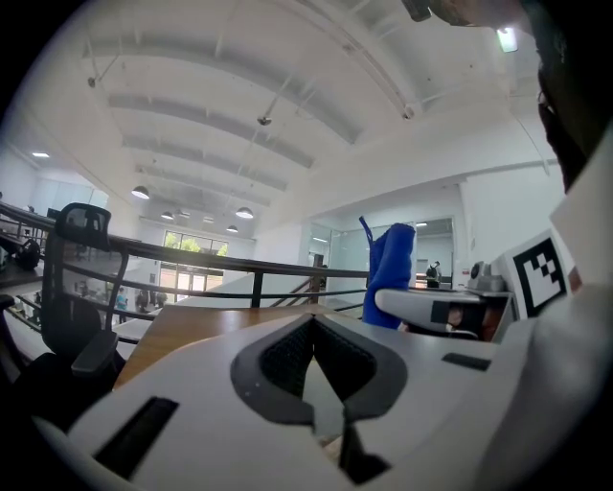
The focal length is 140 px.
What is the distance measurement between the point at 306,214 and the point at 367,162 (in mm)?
1791

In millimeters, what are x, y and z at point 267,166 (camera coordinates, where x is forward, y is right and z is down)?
(3775, -1173, -2239)

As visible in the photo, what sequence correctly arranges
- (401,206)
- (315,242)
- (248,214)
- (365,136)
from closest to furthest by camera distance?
(365,136), (401,206), (248,214), (315,242)

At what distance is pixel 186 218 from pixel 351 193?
656.0 cm

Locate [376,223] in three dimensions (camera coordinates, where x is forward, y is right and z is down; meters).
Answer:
(3.879, 1.944, -0.584)

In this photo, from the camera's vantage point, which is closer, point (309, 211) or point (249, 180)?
point (309, 211)

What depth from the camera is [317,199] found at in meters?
3.251

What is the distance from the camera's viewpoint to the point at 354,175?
242.6 cm

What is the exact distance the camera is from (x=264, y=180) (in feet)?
14.138

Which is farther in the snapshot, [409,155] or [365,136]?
[365,136]

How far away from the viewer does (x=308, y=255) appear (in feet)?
13.741

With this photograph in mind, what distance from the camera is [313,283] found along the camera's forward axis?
9.579 ft

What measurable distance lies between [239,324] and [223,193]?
547.6 cm

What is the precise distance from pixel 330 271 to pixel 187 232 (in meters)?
6.863

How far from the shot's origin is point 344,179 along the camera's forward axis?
2639 mm

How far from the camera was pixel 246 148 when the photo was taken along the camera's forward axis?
120.67 inches

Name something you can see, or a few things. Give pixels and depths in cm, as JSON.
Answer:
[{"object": "cloth", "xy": [391, 273], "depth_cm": 13.9}]

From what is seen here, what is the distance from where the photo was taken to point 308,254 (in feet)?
13.639
